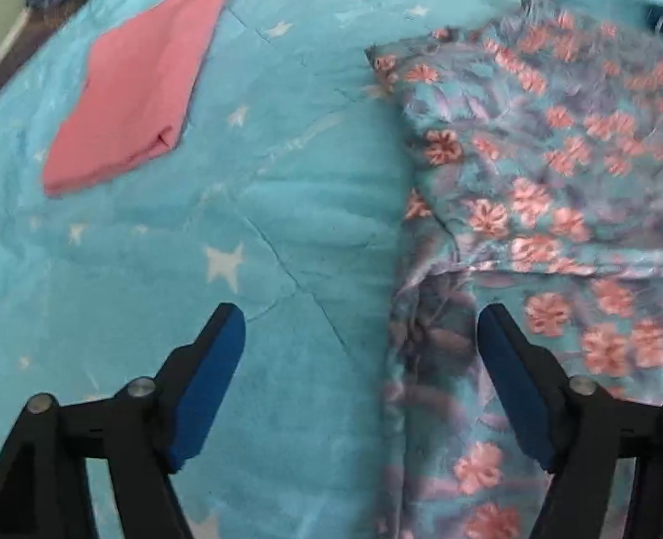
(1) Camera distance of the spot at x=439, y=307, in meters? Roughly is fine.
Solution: 0.13 m
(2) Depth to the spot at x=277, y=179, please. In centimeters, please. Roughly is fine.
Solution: 18 cm
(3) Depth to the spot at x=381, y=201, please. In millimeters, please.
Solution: 162 mm
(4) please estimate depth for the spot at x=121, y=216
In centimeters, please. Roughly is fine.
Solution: 23 cm
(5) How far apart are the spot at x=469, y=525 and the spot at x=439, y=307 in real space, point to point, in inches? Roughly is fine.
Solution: 3 in
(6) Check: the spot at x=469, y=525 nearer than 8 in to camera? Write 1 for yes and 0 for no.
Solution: 1
